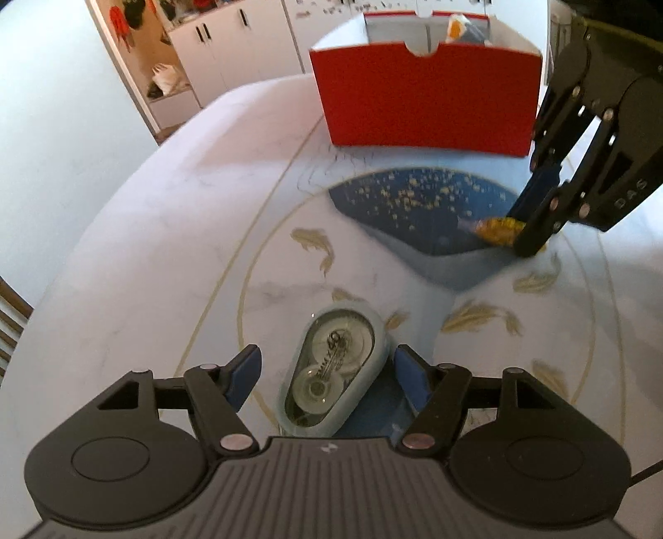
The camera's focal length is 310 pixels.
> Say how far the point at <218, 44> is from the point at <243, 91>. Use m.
1.918 m.
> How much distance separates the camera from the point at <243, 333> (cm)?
19.3 cm.
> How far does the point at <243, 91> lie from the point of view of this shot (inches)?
19.8 in.
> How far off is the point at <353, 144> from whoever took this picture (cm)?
29.5 cm.
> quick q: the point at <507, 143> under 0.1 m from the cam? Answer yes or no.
No.
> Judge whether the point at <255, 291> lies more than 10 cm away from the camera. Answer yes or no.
Yes.
